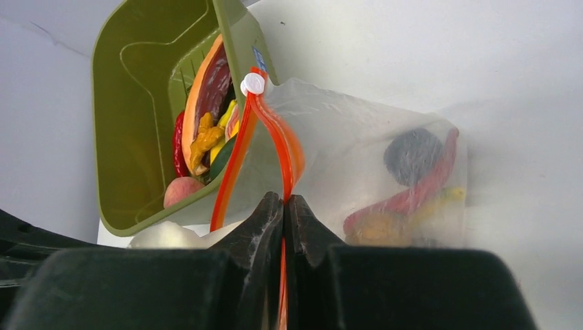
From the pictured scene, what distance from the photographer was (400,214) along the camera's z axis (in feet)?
1.12

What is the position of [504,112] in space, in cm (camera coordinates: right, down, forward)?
(24.0, -5.7, 32.6)

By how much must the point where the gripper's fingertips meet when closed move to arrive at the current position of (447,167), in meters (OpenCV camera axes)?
(0.182, -0.014, 0.185)

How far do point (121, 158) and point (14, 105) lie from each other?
37.1 centimetres

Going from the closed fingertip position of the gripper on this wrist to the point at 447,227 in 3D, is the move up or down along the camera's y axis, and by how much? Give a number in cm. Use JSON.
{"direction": "down", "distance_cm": 5.4}

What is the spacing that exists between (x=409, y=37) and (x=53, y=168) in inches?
30.43

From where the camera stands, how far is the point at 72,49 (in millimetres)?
734

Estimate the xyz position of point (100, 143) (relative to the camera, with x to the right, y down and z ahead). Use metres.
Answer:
(-0.290, -0.031, 0.453)

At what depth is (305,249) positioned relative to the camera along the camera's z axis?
77 mm

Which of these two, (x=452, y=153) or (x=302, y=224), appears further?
(x=452, y=153)

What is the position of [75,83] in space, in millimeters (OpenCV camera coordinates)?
(-526, -198, 724)

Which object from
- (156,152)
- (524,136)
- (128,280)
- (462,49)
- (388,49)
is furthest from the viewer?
(156,152)

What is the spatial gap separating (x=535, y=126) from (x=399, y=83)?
15.5 centimetres

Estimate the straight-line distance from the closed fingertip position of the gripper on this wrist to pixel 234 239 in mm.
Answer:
63

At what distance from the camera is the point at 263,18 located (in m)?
0.54

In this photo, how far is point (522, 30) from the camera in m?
0.33

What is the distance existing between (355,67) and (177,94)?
36.4cm

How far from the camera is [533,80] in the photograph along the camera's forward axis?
1.044 feet

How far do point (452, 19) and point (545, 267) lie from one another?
0.30 m

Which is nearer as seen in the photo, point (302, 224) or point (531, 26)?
point (302, 224)

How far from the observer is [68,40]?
718mm

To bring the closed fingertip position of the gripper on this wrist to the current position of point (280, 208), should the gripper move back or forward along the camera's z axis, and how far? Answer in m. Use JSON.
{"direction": "back", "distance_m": 0.022}

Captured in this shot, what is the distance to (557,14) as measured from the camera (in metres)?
0.32

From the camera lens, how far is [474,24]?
14.09 inches

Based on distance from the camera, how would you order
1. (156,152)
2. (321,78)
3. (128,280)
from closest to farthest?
(128,280) < (321,78) < (156,152)

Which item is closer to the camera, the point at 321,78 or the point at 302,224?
the point at 302,224

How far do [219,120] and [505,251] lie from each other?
411mm
